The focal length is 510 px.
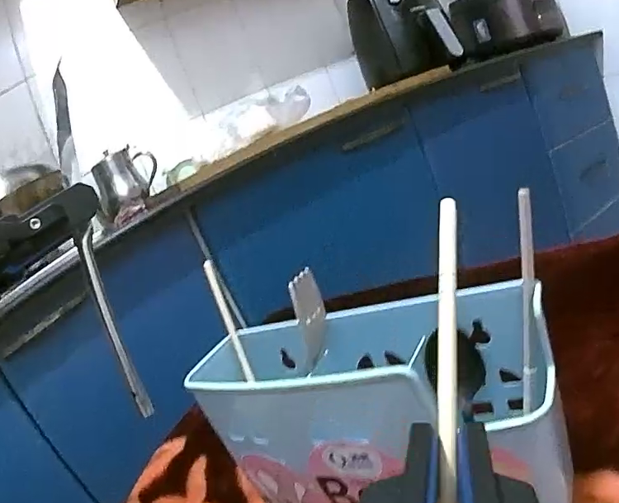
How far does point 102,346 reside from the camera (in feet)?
2.363

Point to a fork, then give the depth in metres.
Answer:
(307, 315), 0.263 metres

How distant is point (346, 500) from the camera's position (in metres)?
0.240

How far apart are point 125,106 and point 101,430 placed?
2.628ft

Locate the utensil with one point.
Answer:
(112, 331)

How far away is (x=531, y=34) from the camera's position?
1216mm

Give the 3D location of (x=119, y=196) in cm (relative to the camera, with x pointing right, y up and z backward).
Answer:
(-44.3, 13.0, -110.7)

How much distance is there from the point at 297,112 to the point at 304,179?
0.330 m

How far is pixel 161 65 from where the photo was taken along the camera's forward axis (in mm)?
1227

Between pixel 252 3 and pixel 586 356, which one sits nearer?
pixel 586 356

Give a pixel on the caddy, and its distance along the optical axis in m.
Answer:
(309,422), 0.227 m

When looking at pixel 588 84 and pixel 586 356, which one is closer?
pixel 586 356

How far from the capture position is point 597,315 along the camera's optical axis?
0.332 metres

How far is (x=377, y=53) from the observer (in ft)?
4.028

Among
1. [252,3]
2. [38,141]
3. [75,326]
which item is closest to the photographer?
[75,326]

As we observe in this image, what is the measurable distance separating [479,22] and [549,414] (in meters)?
1.354

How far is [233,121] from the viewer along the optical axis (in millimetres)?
1049

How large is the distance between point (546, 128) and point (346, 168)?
60.6cm

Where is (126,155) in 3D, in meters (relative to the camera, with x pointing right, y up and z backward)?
(-0.434, 0.225, -1.117)

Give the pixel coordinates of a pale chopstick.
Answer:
[447, 315]

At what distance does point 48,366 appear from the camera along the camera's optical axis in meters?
0.681
